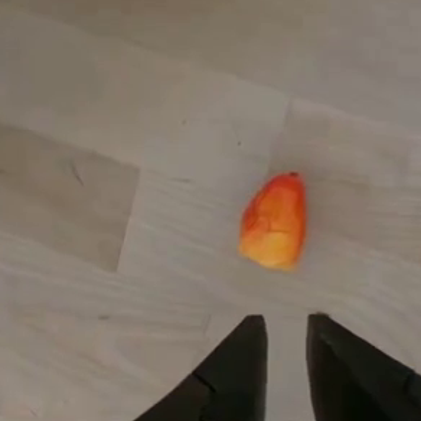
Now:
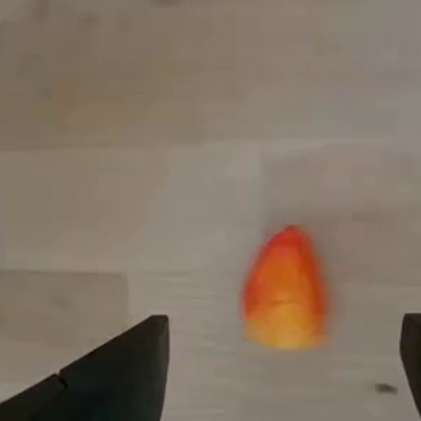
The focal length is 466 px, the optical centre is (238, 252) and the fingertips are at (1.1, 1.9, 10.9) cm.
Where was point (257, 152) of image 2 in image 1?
[283, 102]
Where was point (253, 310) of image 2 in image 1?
[250, 231]
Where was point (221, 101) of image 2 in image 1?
[267, 49]
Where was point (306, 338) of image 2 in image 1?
[286, 263]
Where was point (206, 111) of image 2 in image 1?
[255, 54]
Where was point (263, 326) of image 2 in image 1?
[255, 245]
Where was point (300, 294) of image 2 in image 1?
[292, 229]
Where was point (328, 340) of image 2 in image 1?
[297, 268]
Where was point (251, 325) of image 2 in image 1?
[246, 242]
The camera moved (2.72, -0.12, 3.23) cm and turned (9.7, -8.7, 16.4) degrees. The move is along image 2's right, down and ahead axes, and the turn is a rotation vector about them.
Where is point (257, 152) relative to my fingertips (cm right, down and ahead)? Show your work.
Match in image 1: (283, 102)
Lens distortion: small
Without the rotation = (283, 102) rotated by (-9.7, 8.7, -16.4) degrees = (319, 166)
Disparity in x = 319 − 257 = 62 px
Pixels from centre = 319 − 238 = 81 px
Depth = (focal length × move right − pixels from centre × move ahead) / disparity = (466 × 2.72 − 81 × 3.23) / 62 = (1267.52 − 261.63) / 62 = 1005.89 / 62 = 16.2 cm
Right of the camera = (x − centre x) × depth / focal length = (257 − 238) × 16.2 / 466 = 0.7 cm
Down from the camera = (y − centre y) × depth / focal length = (152 − 252) × 16.2 / 466 = -3.5 cm
From the fingertips = (right, down, depth) − fingertips = (0.7, -3.5, 16.2) − (1.1, 1.9, 10.9) = (-0.4, -5.4, 5.3) cm
Would closing now pinch that exact spot? no
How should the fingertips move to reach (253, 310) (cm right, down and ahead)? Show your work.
Match in image 1: (250, 231)
Lens distortion: small
Without the rotation = (250, 231) rotated by (-9.7, 8.7, -16.4) degrees = (326, 297)
Disparity in x = 326 − 253 = 73 px
Pixels from centre = 326 − 238 = 88 px
Depth = (focal length × move right − pixels from centre × move ahead) / disparity = (466 × 2.72 − 88 × 3.23) / 73 = (1267.52 − 284.24) / 73 = 983.28 / 73 = 13.5 cm
Right of the camera = (x − centre x) × depth / focal length = (253 − 238) × 13.5 / 466 = 0.4 cm
Down from the camera = (y − centre y) × depth / focal length = (310 − 252) × 13.5 / 466 = 1.7 cm
From the fingertips = (right, down, depth) − fingertips = (0.4, 1.7, 13.5) − (1.1, 1.9, 10.9) = (-0.7, -0.2, 2.6) cm
Would closing now pinch that exact spot? no
